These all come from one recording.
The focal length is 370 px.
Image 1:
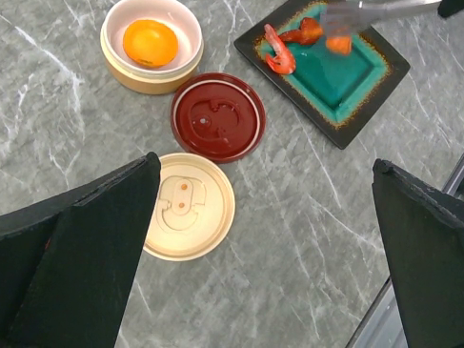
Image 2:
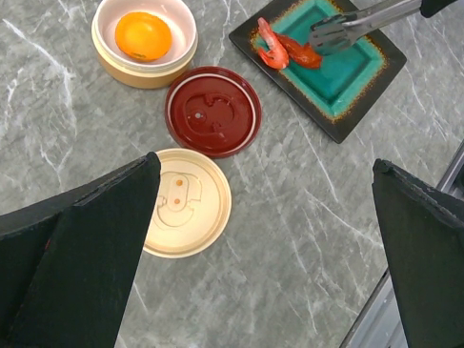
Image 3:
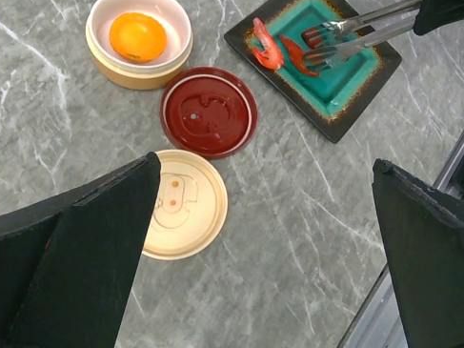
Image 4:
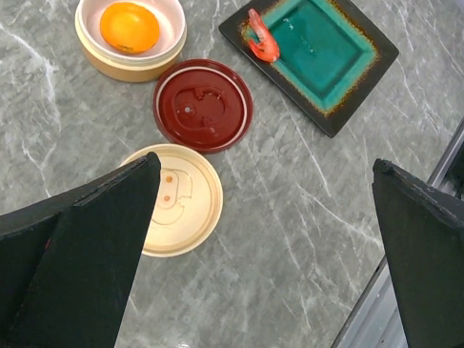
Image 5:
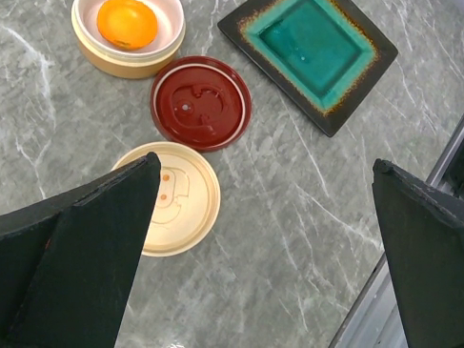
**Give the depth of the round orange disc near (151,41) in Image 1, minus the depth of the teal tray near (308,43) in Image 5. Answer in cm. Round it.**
-10

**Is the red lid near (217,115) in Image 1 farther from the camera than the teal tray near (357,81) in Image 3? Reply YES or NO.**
NO

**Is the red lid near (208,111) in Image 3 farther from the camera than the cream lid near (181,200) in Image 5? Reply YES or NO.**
YES

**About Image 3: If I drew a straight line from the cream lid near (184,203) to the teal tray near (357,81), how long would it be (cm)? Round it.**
30

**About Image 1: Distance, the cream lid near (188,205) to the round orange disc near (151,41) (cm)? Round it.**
20

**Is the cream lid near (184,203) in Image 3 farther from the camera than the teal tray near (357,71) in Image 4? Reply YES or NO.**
NO

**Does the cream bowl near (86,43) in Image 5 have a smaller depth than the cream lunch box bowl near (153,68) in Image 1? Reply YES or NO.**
YES

